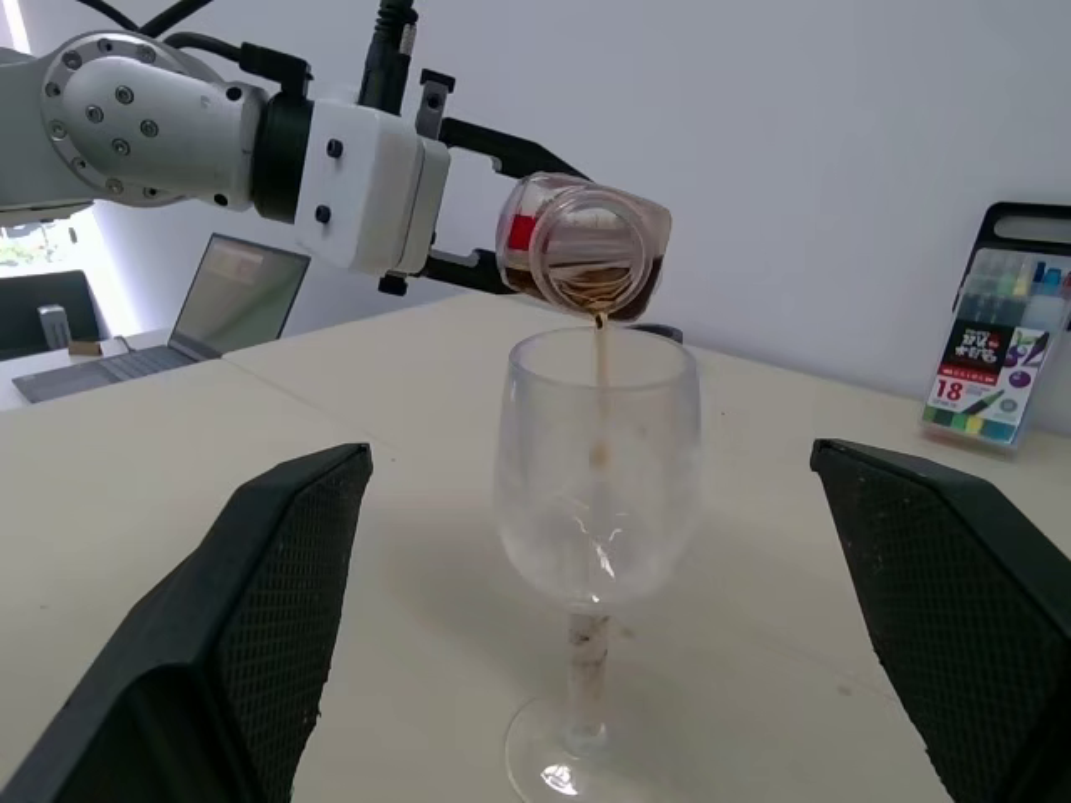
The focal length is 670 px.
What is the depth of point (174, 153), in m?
0.23
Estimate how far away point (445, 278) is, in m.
0.25
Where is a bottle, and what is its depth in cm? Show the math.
Pixel: (579, 246)
Opposite edges: (500, 222), (660, 271)
Apparent span = √((660 − 500)² + (271 − 222)²) = 167 px
Physical span ≈ 5.4 cm
Distance = focal length × physical span / apparent span = 670 × 5.4 / 167 = 21.7 cm
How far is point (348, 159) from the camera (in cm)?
19.2
